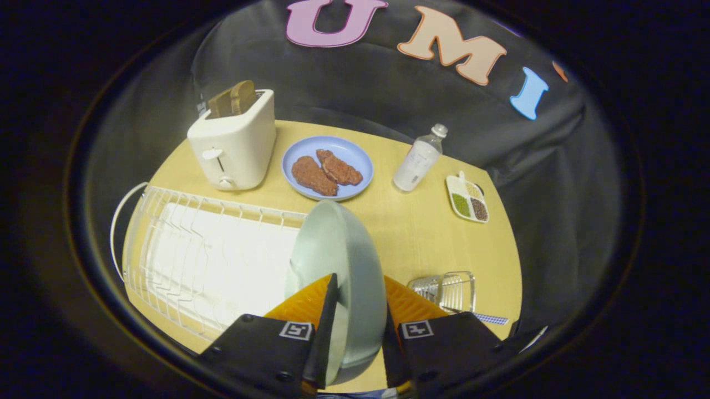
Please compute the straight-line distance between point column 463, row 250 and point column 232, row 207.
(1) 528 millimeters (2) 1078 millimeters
1
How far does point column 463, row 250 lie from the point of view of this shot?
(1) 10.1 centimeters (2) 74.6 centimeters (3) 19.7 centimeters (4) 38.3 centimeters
4
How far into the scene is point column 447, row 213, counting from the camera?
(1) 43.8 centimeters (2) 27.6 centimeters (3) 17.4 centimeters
1
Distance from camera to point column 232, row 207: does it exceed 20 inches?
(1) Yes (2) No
2
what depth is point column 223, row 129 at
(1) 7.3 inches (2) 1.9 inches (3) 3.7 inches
1
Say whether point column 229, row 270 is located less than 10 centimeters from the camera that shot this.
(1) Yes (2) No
2
